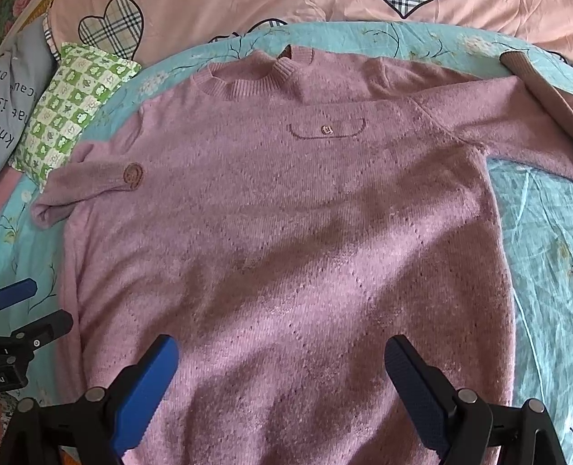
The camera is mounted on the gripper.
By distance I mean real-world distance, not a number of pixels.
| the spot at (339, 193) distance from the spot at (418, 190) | 6.6 centimeters. |
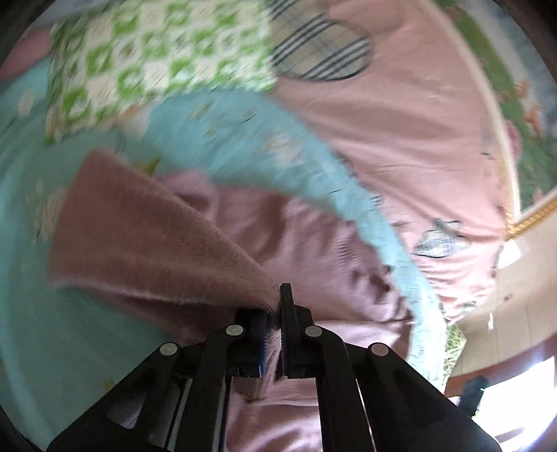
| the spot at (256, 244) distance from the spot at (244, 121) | 19.9 centimeters. |
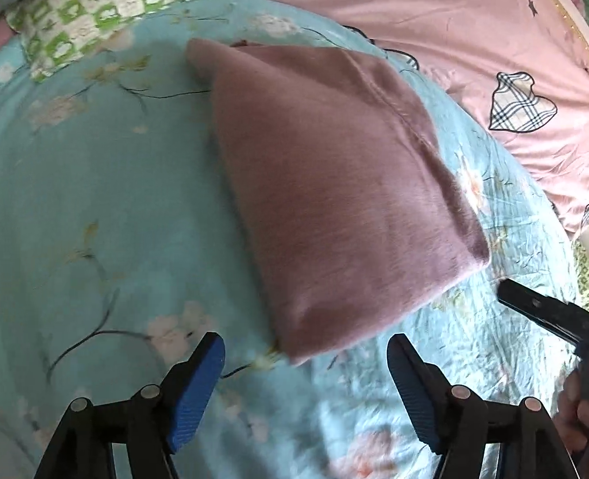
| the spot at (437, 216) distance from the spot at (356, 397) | 17.1 centimeters. |
